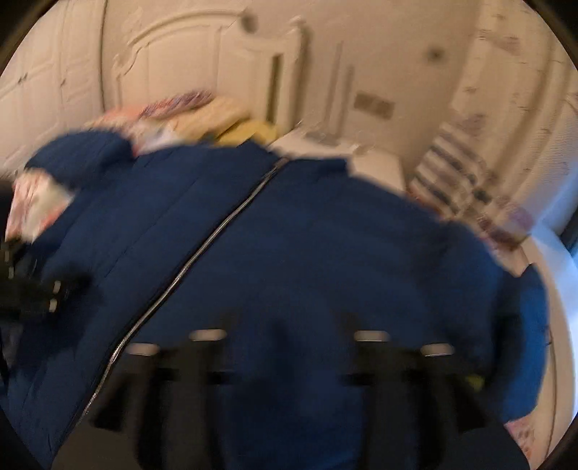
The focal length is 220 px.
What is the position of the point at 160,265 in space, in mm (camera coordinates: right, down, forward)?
(-118, 23, 180)

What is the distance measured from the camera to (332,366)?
130 millimetres

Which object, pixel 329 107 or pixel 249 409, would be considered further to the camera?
pixel 329 107

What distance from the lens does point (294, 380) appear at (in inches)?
4.77

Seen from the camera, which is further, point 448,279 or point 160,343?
point 448,279

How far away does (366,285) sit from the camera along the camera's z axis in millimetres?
178

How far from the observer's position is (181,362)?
64 millimetres

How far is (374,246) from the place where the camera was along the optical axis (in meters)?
0.214

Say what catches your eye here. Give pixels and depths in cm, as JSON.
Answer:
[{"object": "jacket", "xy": [325, 253], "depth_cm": 20.3}, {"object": "zipper", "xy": [227, 221], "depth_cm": 22.9}]

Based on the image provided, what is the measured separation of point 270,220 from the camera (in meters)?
0.233

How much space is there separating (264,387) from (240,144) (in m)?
0.365

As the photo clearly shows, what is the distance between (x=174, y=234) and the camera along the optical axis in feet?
0.685

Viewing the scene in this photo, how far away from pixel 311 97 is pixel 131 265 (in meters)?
1.030

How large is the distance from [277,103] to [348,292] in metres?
1.046

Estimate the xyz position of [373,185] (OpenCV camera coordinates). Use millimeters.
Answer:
(120, -78, 301)

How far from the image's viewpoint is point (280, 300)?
165mm

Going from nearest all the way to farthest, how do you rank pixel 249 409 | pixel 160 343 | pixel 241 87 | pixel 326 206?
pixel 249 409, pixel 160 343, pixel 326 206, pixel 241 87

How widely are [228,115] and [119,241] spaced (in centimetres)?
88.3
